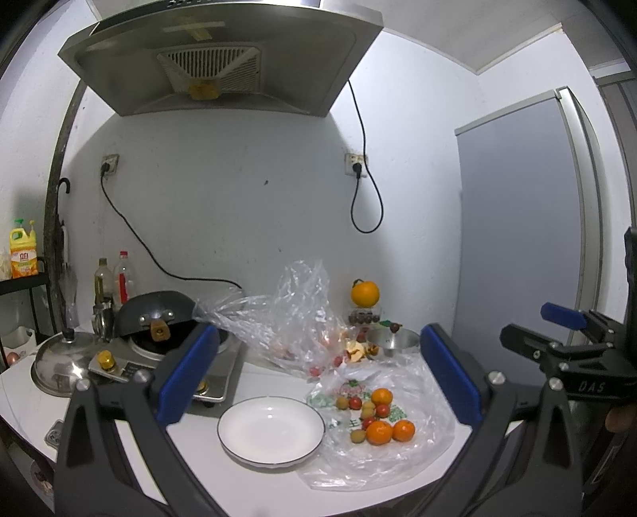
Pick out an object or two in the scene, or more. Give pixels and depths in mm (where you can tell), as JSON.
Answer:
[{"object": "flat clear plastic bag", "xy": [418, 457]}, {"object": "empty white plate", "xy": [271, 432], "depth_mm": 335}, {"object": "big orange", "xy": [364, 293], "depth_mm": 780}, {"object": "crumpled bag", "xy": [287, 310], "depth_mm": 542}]

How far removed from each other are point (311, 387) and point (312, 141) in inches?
31.92

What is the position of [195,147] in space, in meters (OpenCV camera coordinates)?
(-0.445, -0.402, 0.752)

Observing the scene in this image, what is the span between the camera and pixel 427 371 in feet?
1.477

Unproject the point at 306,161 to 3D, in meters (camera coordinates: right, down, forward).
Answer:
(-0.038, -0.351, 0.847)

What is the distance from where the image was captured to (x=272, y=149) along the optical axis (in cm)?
81.7

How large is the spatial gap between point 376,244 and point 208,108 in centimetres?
85.3

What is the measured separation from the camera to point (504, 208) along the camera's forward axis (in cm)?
58.3

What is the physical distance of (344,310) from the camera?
89.5 centimetres

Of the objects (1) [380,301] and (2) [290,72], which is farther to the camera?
(1) [380,301]

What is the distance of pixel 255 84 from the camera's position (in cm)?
68.0

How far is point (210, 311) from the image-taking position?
0.567m

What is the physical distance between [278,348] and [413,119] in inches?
43.04

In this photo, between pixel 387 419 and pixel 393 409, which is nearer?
pixel 387 419

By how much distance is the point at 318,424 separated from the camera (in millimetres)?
341

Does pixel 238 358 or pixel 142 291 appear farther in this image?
pixel 142 291

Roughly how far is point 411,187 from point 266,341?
0.820m

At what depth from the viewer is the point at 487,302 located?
0.650m
